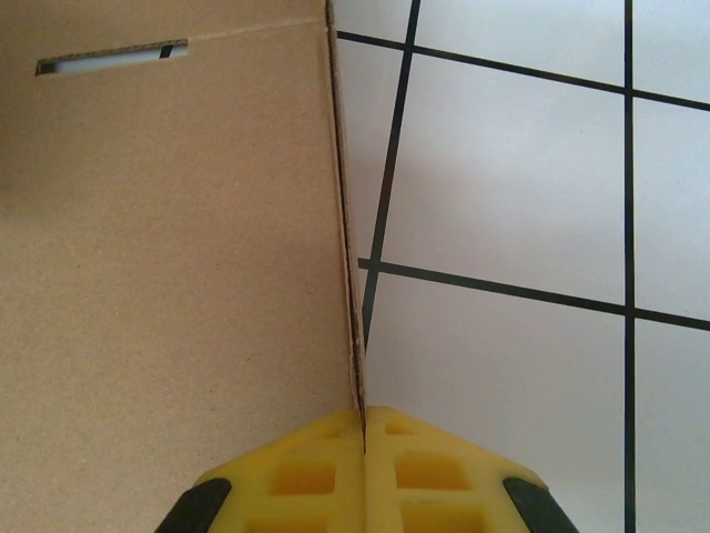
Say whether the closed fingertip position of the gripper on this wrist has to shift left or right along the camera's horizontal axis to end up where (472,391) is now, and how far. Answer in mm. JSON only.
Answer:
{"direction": "right", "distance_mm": 40}

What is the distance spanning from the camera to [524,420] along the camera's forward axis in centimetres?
15.4

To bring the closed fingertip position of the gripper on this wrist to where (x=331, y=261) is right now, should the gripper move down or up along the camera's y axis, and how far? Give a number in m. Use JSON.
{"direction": "up", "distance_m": 0.038}

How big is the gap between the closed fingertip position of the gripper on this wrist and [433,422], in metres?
0.066

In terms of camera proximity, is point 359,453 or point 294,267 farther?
point 294,267

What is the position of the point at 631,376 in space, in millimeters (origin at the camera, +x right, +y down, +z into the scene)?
(103, 39, 161)

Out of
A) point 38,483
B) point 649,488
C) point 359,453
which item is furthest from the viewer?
point 649,488

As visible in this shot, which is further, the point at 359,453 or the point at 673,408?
the point at 673,408

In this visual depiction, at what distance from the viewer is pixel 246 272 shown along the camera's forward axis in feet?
0.466

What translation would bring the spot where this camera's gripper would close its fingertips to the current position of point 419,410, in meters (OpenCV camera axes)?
(0.021, 0.014, 0.059)

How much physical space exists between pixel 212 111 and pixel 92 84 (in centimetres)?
5.0

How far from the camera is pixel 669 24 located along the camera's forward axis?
8.07 inches

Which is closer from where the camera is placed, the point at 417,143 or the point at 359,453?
the point at 359,453

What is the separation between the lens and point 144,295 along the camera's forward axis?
141mm

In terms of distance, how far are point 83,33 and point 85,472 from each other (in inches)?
6.35

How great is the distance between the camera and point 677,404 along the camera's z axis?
0.523 ft

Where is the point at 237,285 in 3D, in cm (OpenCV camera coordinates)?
(-3.8, 0.5, 14.1)

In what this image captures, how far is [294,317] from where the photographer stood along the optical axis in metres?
0.139

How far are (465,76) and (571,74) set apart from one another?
0.161 feet

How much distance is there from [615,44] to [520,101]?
0.192ft

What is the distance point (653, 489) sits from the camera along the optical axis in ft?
0.496

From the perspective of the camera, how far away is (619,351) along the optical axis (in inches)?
6.42

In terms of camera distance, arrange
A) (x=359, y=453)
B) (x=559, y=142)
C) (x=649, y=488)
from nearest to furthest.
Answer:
(x=359, y=453) < (x=649, y=488) < (x=559, y=142)

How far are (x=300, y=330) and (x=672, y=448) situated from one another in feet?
0.458

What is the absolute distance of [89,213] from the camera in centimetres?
14.9

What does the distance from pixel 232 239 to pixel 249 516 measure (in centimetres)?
10.1

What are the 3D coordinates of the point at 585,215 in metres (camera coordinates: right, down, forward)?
(0.093, -0.022, 0.176)
